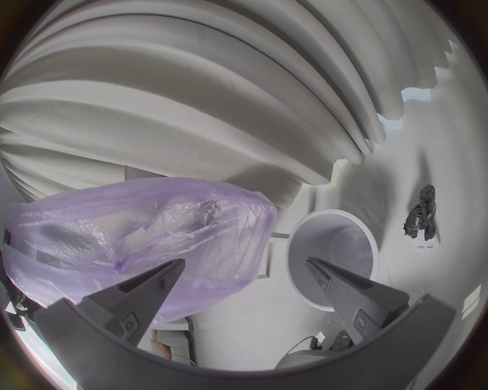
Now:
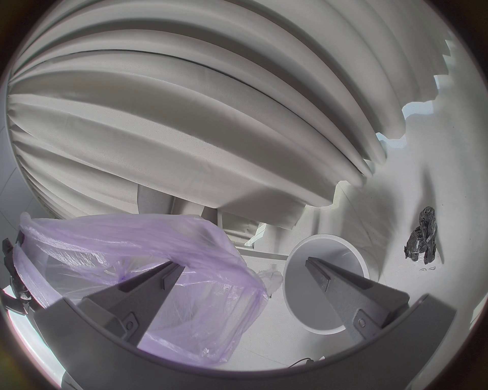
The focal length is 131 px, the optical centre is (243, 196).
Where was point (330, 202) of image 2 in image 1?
[328, 180]
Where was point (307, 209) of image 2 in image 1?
[303, 187]
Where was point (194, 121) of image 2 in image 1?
[188, 88]
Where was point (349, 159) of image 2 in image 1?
[351, 135]
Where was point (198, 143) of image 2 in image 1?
[192, 113]
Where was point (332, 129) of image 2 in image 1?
[337, 102]
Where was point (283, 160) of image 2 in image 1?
[283, 133]
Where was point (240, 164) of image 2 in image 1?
[238, 137]
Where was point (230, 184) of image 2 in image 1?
[225, 160]
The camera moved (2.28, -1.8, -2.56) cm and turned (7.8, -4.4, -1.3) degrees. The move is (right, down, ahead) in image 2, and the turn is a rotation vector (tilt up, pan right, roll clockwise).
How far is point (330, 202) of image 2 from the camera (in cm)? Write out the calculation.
Same point in image 1: (328, 180)
Lens distortion: too large to triangulate
Estimated depth: about 46.2 cm
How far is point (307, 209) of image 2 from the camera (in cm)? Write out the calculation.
Same point in image 1: (303, 187)
Lens distortion: small
With the camera's turn undone = (303, 187) rotated by (-7.8, 4.4, 1.3) degrees = (316, 206)
Disparity in x = 316 - 307 = 9 px, too small to triangulate
Estimated depth: about 61.2 cm
